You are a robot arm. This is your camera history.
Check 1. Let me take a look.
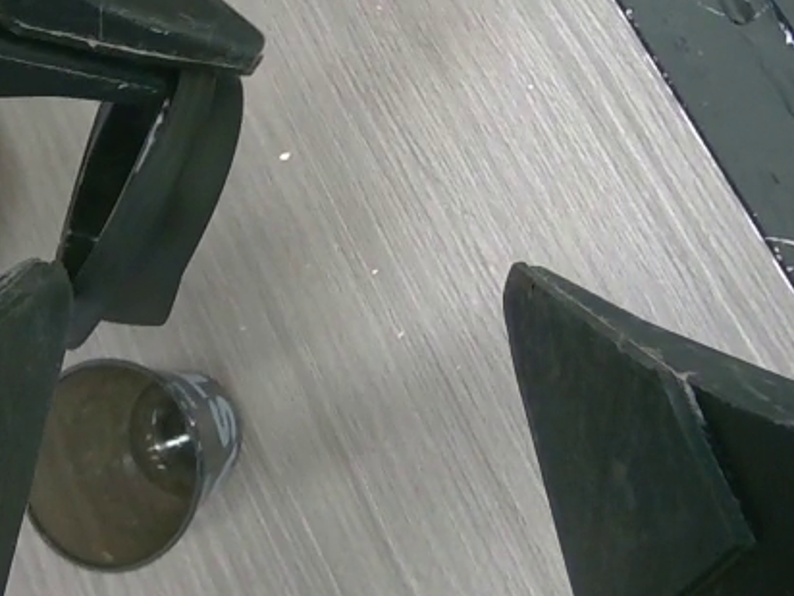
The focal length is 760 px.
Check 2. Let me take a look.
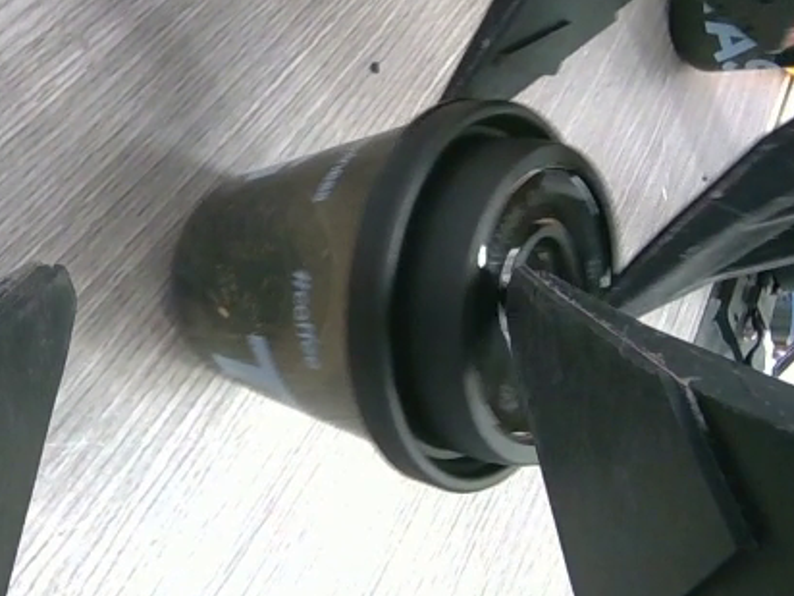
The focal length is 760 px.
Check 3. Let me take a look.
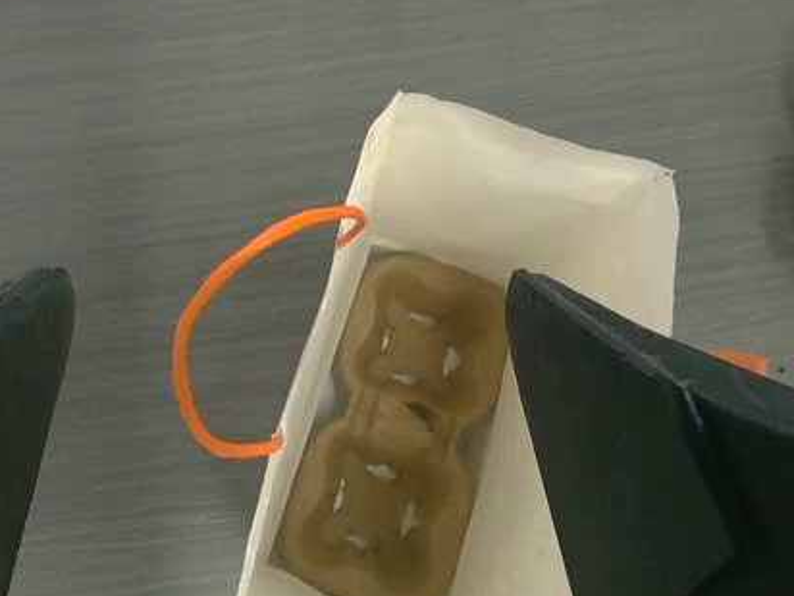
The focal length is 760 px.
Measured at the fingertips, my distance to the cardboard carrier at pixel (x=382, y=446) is 38 cm.
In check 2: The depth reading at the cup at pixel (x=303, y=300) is 16 cm.
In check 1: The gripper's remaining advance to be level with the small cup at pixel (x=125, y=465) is 6 cm.
